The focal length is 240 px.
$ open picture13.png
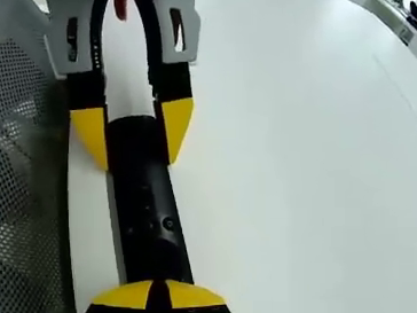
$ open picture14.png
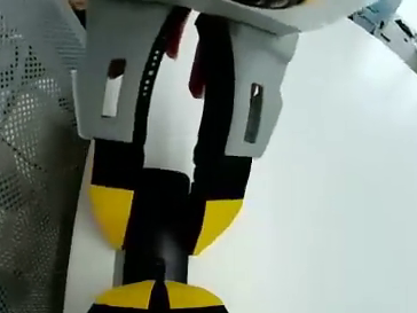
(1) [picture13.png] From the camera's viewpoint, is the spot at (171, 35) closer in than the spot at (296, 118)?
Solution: yep
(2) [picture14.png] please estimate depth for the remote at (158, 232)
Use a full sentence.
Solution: From the lens, the remote at (158, 232) is about 14.5 cm away.
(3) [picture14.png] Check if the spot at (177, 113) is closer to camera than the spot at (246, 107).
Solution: nope
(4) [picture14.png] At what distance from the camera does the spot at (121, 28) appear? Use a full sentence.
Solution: The depth of the spot at (121, 28) is 8.3 cm.
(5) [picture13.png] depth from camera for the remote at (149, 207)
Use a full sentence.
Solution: The scene depth at the remote at (149, 207) is 14.9 cm.
